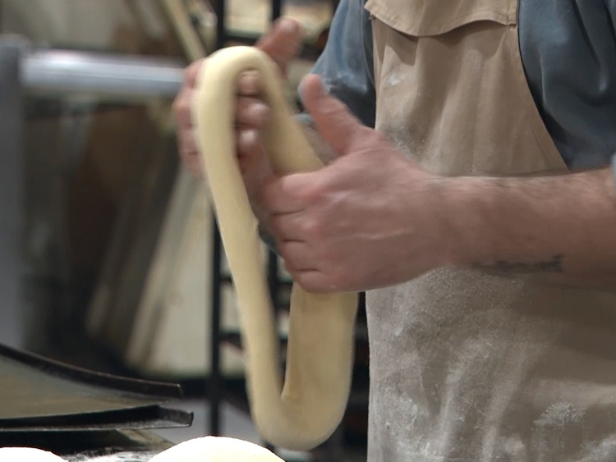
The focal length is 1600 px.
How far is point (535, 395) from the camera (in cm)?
118.0
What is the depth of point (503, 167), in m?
1.19
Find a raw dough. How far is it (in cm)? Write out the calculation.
Location: (242, 250)
Opposite edges: (226, 50), (311, 447)
Span in the image = √((311 − 226)² + (447 − 50)²) = 406 px
True span ≈ 30.0 cm
Depth = focal length × true span / span in the image = 1600 × 30.0 / 406 = 118.2 cm
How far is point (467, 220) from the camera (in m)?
1.08
